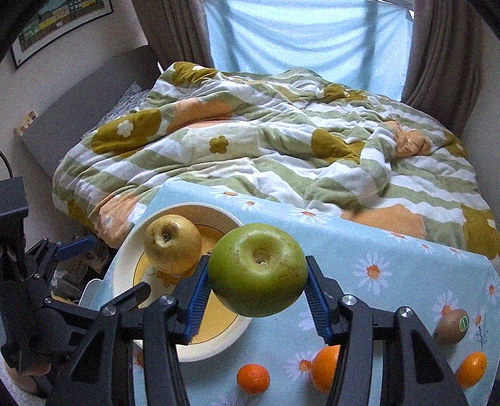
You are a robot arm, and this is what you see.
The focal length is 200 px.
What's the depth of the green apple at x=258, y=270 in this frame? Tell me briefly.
Maybe 8.4cm.
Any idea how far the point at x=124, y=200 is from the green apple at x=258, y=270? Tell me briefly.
That's roughly 68.9cm.
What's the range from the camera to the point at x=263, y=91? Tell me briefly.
Roughly 74.7cm.
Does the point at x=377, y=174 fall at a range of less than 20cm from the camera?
no
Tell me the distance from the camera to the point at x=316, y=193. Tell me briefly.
That's 44.6cm.
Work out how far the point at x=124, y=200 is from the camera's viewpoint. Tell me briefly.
The camera is 61.2cm from the point at x=124, y=200.
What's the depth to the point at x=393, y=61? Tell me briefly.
Somewhere near 78.8cm.
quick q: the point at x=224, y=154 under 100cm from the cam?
yes
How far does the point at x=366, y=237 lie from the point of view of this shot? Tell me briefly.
Around 24.2cm.
